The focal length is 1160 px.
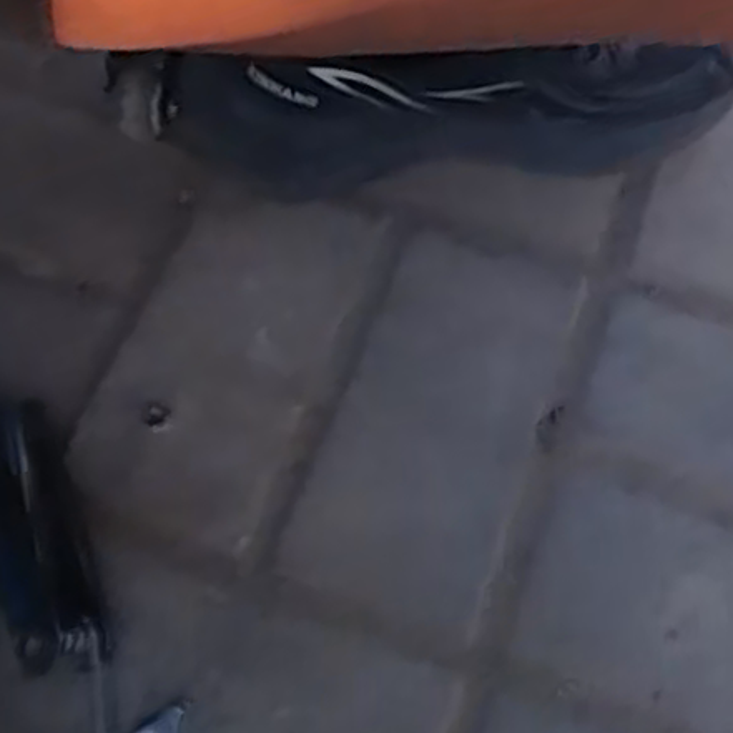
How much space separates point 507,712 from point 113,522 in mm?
170

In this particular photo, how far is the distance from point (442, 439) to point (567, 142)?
16.2cm

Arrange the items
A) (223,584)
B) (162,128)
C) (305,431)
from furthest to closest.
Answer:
(162,128), (305,431), (223,584)

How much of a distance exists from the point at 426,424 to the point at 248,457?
0.079 m

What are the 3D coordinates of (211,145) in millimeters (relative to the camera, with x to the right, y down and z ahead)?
(-74, -105, 552)

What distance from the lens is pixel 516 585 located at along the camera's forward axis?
469mm

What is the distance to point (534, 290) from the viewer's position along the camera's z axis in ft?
1.801

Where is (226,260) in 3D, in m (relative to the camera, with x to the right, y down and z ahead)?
(-0.065, -0.049, 0.538)

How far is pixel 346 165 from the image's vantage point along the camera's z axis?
0.549m

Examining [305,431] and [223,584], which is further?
[305,431]

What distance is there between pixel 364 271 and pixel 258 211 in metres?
0.058

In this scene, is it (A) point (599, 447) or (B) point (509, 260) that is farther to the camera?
(B) point (509, 260)

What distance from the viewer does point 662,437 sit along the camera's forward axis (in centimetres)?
50.6

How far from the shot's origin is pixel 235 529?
1.547 feet

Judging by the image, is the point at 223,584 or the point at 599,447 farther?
the point at 599,447

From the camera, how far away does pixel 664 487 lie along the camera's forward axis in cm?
49.5

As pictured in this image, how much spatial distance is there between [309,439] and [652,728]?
0.589ft

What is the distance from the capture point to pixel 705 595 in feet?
1.544

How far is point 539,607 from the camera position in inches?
18.31

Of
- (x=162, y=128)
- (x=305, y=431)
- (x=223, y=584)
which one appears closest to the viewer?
(x=223, y=584)

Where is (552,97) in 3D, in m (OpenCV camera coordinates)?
(0.083, -0.120, 0.520)

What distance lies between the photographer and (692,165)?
590 mm

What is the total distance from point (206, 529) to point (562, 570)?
0.146m
